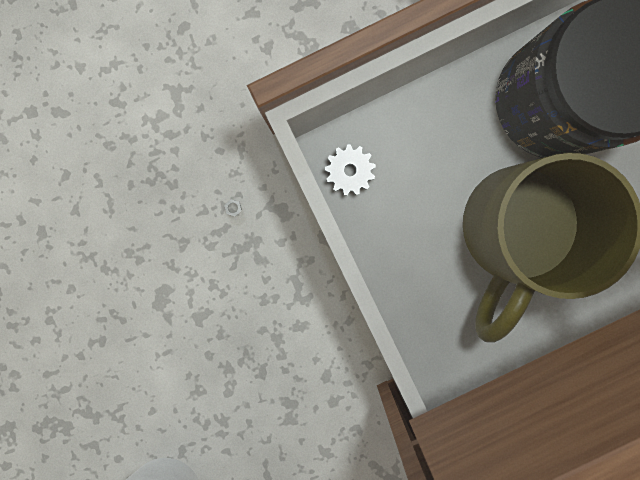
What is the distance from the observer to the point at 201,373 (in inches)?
21.10

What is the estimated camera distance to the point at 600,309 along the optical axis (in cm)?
52.5

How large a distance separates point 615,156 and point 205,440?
0.32 meters

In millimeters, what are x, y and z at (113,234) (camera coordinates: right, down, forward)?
(-131, -4, 533)

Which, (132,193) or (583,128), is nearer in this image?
(583,128)

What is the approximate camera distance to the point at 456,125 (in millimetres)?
521

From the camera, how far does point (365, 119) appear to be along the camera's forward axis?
521 millimetres

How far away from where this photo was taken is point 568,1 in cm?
49.8

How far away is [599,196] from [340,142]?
15.8 centimetres

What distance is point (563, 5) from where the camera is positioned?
0.51 metres

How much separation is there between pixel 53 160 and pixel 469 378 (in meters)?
0.30

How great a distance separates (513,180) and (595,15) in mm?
87

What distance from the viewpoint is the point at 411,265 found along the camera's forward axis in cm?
52.4

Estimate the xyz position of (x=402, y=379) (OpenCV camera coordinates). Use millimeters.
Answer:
(41, 70, 420)

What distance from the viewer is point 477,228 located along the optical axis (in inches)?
18.65

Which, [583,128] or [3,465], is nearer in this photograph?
[583,128]

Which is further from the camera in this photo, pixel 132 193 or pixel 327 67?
pixel 132 193
